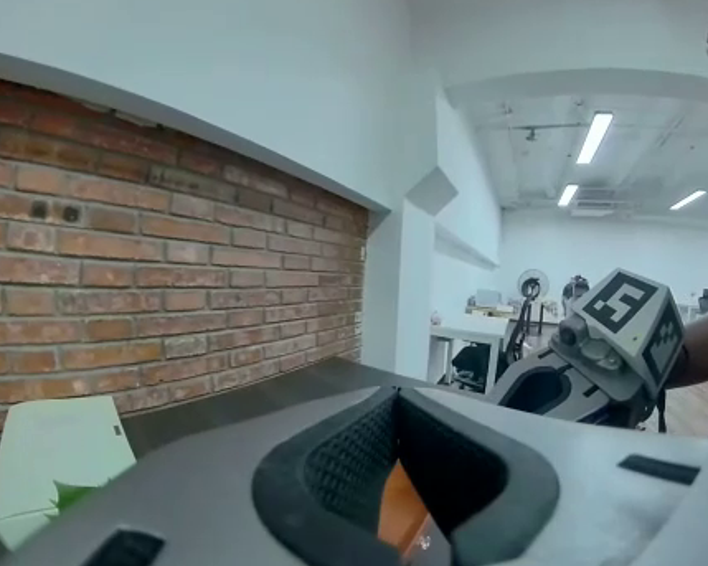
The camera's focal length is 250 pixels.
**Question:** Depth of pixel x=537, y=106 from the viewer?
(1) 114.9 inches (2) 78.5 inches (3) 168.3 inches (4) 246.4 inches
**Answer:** (2) 78.5 inches

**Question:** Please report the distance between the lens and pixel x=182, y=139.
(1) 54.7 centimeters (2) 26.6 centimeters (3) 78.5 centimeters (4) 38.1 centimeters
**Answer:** (1) 54.7 centimeters

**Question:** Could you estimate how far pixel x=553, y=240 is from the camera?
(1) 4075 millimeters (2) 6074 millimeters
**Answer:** (1) 4075 millimeters

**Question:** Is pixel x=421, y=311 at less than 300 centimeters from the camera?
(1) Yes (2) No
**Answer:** (1) Yes

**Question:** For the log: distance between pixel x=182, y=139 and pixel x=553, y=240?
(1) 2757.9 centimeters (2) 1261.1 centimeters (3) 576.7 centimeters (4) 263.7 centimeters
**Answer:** (3) 576.7 centimeters

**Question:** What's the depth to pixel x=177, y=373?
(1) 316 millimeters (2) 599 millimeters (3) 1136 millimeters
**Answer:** (2) 599 millimeters

